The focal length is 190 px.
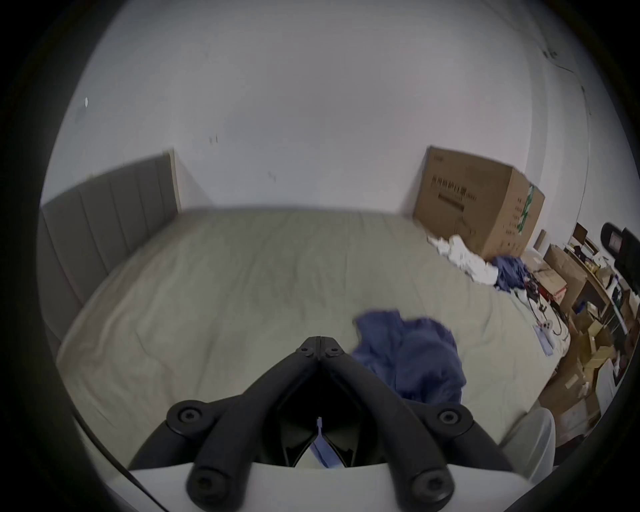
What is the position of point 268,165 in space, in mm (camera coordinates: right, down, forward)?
(-275, -484, 905)

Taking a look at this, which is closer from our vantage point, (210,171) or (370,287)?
(370,287)

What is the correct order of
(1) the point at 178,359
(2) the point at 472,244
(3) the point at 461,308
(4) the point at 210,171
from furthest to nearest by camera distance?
(4) the point at 210,171, (2) the point at 472,244, (3) the point at 461,308, (1) the point at 178,359

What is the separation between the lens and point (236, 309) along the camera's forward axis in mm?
395

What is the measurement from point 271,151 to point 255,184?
0.200 m

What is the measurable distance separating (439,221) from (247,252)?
0.981 meters

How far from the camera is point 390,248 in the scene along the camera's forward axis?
2.368 ft

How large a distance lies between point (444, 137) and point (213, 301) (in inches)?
57.09

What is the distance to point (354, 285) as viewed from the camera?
20.17 inches

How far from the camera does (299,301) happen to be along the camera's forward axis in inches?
17.49

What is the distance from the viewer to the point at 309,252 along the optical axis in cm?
63.6

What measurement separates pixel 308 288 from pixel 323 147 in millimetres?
774

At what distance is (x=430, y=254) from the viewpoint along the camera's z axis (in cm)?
71.8

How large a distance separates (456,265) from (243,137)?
1.177 m

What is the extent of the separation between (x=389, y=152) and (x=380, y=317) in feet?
3.081

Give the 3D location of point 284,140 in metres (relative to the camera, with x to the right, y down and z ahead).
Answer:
(-0.182, -0.597, 0.843)

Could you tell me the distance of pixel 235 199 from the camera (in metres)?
0.980

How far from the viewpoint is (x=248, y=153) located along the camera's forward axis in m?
0.853

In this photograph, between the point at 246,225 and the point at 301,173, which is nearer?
the point at 246,225

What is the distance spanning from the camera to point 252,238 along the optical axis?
681 mm

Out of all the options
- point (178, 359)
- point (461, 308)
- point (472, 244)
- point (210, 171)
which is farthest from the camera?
point (210, 171)

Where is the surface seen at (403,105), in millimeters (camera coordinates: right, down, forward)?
(465, -850, 774)

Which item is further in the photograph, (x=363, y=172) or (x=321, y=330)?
(x=363, y=172)
